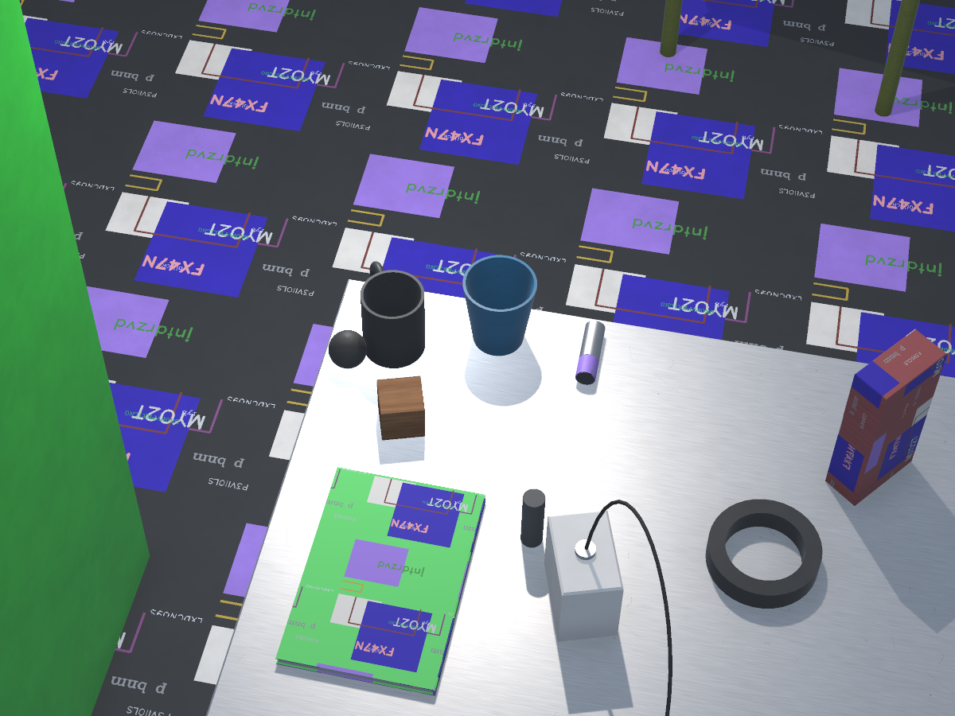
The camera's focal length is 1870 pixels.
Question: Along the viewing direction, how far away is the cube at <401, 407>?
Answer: 184 cm.

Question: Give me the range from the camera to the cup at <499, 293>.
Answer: 195 cm.

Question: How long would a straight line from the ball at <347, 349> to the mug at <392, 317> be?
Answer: 7 cm.

